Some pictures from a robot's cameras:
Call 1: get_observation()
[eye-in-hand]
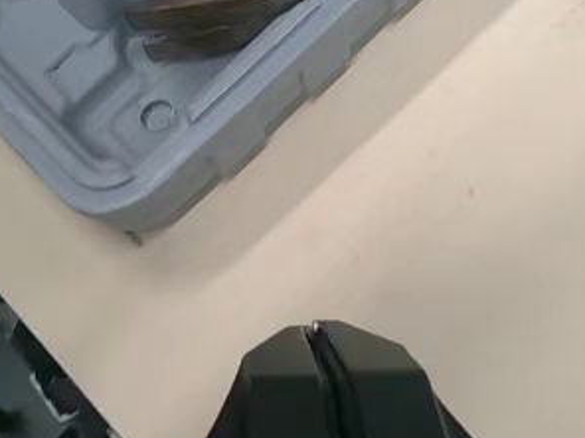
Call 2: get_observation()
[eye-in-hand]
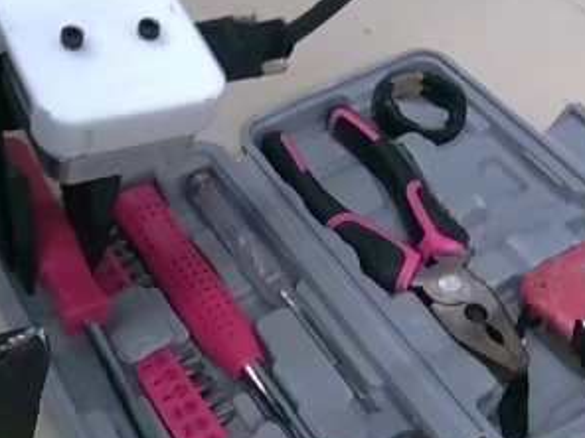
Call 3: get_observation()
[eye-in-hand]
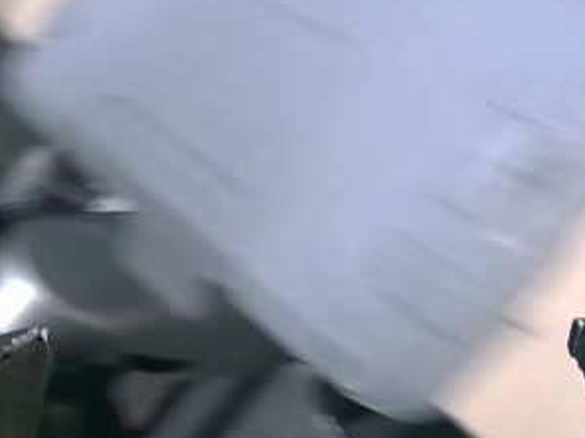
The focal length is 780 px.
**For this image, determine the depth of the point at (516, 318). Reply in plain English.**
It's about 0.205 m away.

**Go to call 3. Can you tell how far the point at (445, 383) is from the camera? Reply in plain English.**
It's about 0.198 m away.

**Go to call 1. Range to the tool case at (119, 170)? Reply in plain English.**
The depth is 0.158 m.

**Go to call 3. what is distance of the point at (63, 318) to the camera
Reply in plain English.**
Somewhere near 0.406 m.

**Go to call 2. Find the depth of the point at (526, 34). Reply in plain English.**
Estimated at 0.468 m.

